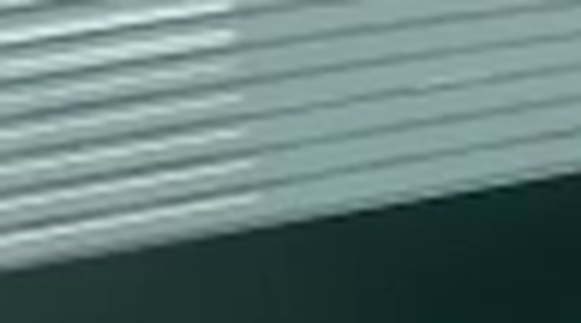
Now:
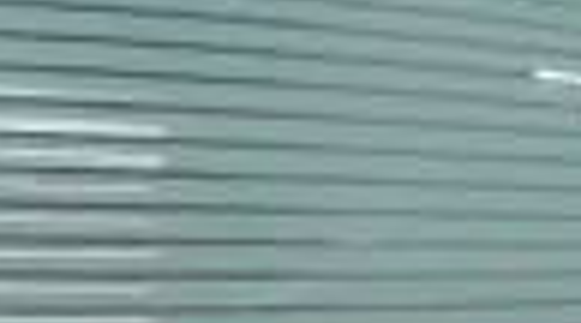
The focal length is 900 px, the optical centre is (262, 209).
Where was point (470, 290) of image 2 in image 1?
[449, 139]
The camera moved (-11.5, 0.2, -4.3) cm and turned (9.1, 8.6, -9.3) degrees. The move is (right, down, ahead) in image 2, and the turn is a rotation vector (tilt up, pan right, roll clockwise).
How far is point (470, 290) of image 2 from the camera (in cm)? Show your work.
In image 1: (449, 139)
Lens distortion: small
With the camera's turn undone = (449, 139) rotated by (-9.1, -8.6, 9.3) degrees = (309, 302)
Parallax in x = 309 - 470 = -161 px
Pixels from centre = 309 - 262 = 47 px
Depth = (focal length * move right - pixels from centre * move ahead) / parallax = (900 * (-11.5) - 47 * (-4.3)) / (-161) = (-10350 - (-202.1)) / (-161) = -10147.9 / (-161) = 63.0 cm
